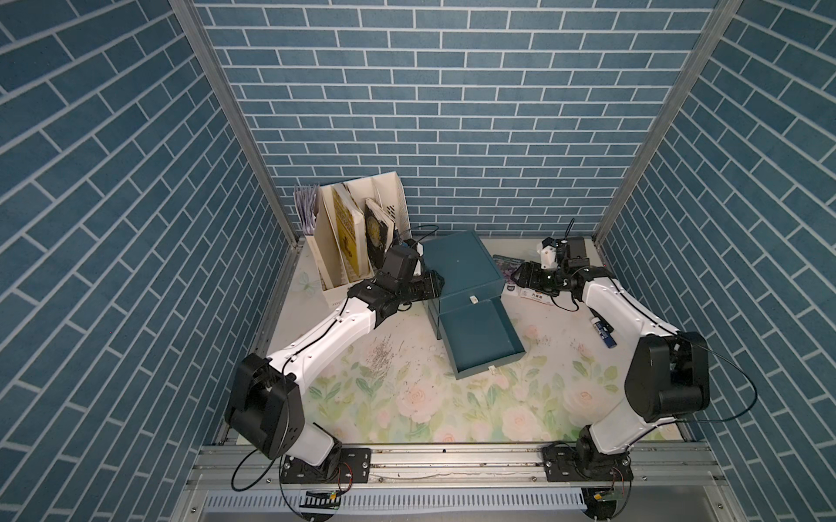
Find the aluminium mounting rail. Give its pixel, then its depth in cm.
(462, 467), 76.8 cm
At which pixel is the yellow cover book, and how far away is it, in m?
(353, 234), 0.957 m
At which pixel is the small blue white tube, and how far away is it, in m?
(604, 333), 0.964 m
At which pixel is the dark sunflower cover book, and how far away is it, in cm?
(379, 225), 100.3 cm
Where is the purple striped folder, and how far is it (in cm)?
(306, 196), 92.5 cm
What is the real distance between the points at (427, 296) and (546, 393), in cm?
44.4
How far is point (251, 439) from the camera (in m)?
0.44
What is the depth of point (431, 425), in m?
0.81
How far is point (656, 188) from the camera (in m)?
0.96
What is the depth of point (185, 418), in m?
0.72
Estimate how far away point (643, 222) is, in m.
1.02
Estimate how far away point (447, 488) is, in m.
0.73
